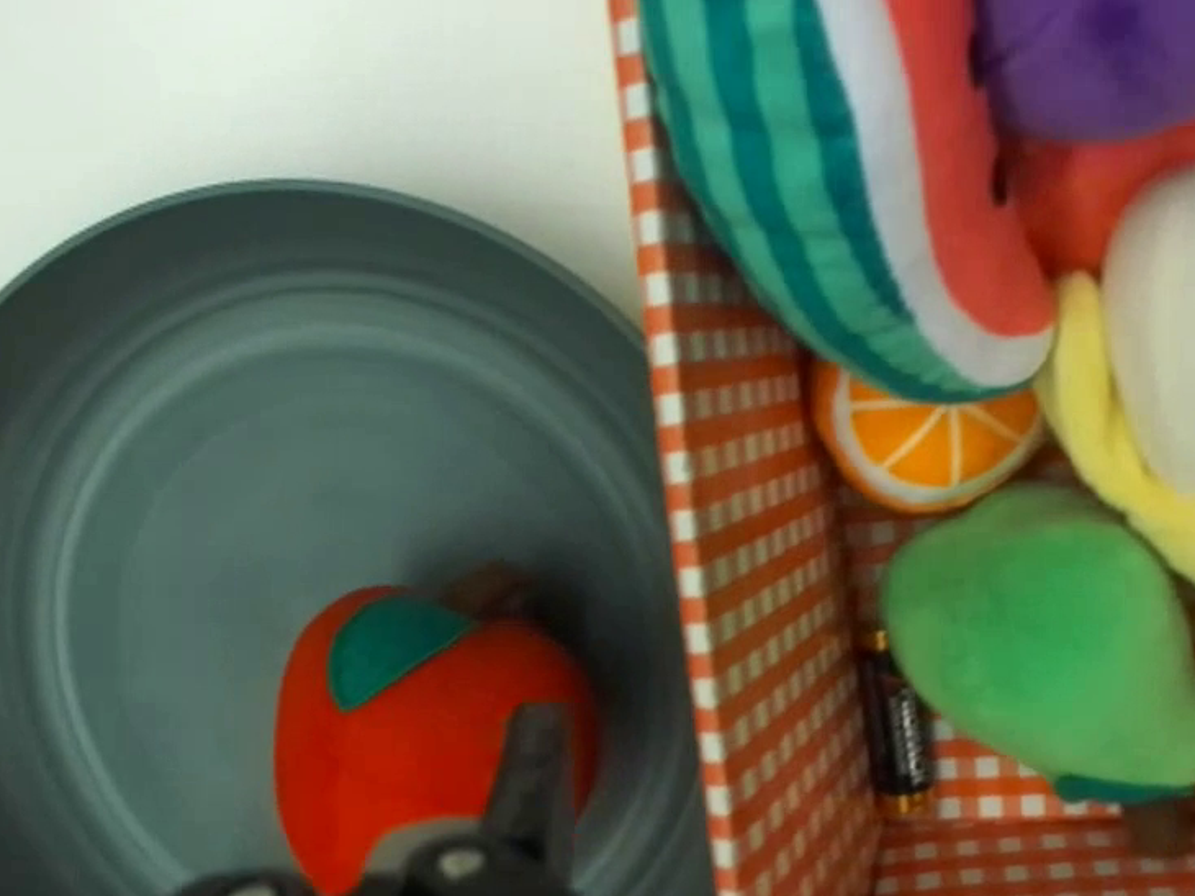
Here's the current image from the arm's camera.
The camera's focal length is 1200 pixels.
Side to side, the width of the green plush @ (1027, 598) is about 2.1 inches.
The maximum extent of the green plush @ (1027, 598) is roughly 3.1 inches.
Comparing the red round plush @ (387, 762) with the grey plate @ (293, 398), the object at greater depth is the grey plate.
